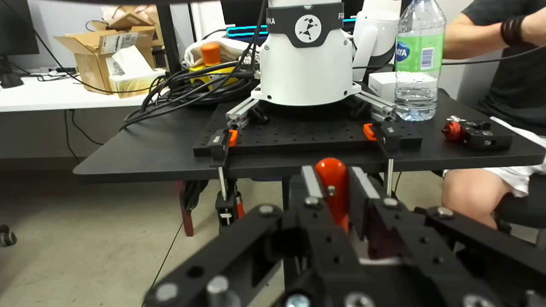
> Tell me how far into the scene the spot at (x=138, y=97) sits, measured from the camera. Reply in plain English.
The spot at (x=138, y=97) lies at roughly 118.3 centimetres from the camera.
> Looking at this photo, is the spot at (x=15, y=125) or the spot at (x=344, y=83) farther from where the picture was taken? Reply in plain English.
Between the spot at (x=15, y=125) and the spot at (x=344, y=83), the one lying at greater depth is the spot at (x=15, y=125).
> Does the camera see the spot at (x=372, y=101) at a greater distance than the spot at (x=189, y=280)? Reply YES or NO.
YES
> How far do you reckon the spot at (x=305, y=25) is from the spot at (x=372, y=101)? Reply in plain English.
distance from the spot at (x=305, y=25) to the spot at (x=372, y=101) is roughly 15.0 centimetres
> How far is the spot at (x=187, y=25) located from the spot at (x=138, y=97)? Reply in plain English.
The spot at (x=187, y=25) and the spot at (x=138, y=97) are 62.4 centimetres apart.
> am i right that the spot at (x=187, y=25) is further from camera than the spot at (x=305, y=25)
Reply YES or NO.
YES
